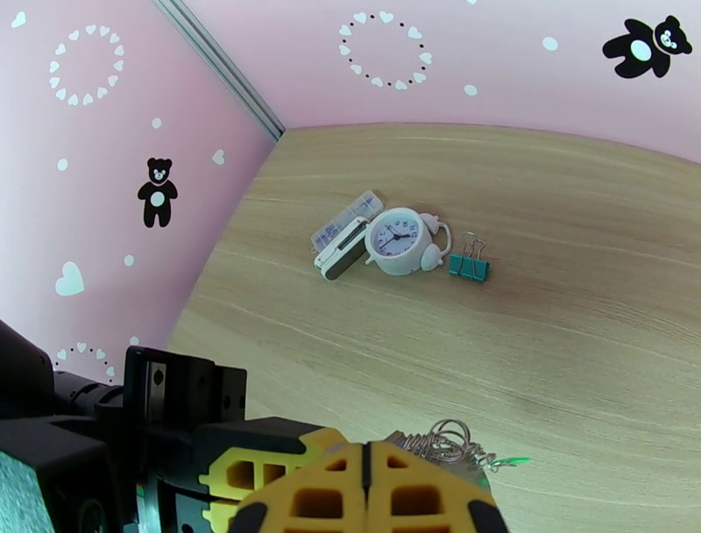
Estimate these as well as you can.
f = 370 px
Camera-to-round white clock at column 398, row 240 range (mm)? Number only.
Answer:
503
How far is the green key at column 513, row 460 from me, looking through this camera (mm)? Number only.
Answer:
329
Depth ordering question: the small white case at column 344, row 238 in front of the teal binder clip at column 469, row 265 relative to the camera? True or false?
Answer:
false
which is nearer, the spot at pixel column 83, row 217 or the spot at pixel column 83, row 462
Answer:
spot at pixel column 83, row 462
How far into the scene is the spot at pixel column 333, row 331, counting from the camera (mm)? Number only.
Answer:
515
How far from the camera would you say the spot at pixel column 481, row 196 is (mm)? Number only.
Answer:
513
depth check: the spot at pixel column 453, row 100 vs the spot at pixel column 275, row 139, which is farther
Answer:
spot at pixel column 275, row 139
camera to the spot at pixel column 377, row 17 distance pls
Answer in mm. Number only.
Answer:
468
